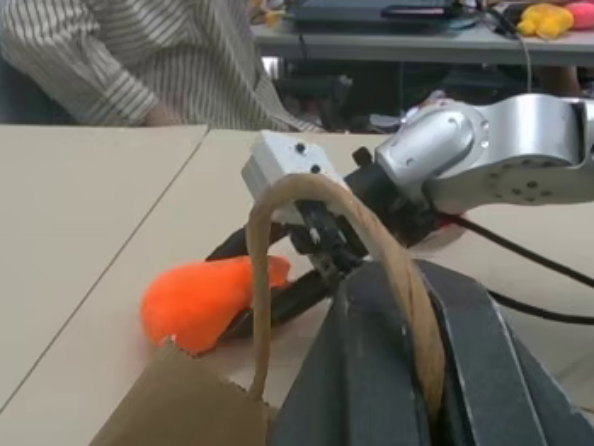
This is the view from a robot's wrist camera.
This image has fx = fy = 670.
Say which is more distant from the camera: the point at (589, 402) or the point at (497, 375). The point at (589, 402) is further away.
Say which is more distant from the camera: the point at (560, 329) or the point at (487, 395). The point at (560, 329) is further away.
Say which is more distant from the camera: the point at (72, 34) or the point at (74, 353). The point at (72, 34) is further away.
Where along the depth axis is the point at (494, 349), counting from the camera? I'd say 0.068 metres.
